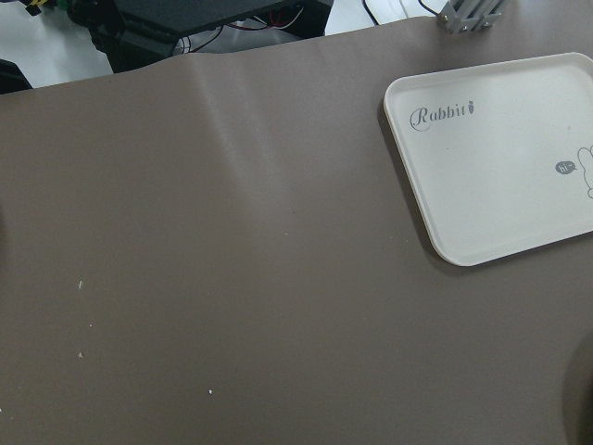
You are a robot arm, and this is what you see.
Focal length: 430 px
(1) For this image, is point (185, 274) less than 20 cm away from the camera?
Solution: no
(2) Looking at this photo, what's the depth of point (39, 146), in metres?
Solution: 0.404
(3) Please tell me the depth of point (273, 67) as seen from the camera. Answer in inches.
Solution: 18.6
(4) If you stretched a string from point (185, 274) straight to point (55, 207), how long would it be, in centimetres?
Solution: 13.3
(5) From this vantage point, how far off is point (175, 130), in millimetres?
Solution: 432
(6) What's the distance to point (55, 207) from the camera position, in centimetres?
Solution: 39.1
